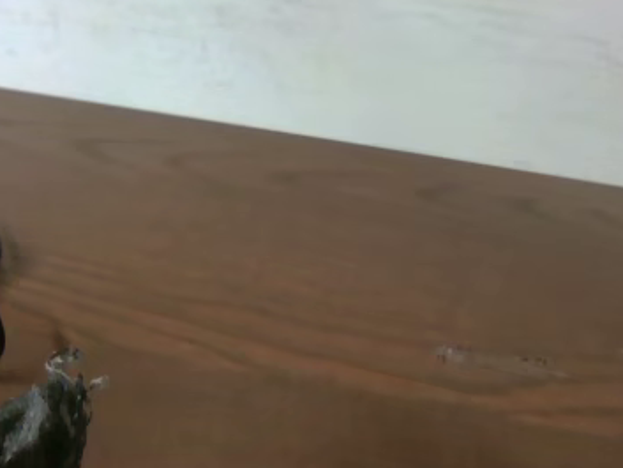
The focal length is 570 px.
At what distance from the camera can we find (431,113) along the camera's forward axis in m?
0.58

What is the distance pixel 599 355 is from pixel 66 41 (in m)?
0.59

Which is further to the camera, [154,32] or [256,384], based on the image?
[154,32]

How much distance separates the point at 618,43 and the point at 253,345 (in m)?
0.44

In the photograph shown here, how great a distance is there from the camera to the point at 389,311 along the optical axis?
38.3 cm

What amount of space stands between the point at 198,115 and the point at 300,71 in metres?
0.13

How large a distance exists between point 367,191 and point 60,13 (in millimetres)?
372

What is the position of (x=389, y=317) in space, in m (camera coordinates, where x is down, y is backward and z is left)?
(0.055, -0.378, -0.052)

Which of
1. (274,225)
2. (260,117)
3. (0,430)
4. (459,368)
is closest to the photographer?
(0,430)

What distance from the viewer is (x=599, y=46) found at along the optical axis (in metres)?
0.52

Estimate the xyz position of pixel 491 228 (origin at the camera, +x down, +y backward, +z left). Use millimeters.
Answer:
(-5, -486, -156)

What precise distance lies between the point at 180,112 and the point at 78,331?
1.136ft

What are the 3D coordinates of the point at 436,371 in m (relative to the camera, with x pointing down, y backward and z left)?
(0.082, -0.339, -0.075)

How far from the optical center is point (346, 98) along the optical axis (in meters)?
0.59

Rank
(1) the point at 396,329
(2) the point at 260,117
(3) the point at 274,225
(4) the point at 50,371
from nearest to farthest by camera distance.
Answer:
1. (4) the point at 50,371
2. (1) the point at 396,329
3. (3) the point at 274,225
4. (2) the point at 260,117

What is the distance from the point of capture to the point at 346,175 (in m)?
0.55

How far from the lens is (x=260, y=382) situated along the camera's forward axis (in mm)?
323

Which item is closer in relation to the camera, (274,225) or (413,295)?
(413,295)

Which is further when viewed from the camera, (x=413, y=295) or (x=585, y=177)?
(x=585, y=177)

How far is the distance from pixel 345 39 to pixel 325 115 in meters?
0.08

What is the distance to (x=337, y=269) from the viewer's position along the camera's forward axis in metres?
0.42

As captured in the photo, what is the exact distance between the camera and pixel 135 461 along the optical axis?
0.28 meters

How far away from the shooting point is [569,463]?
287mm
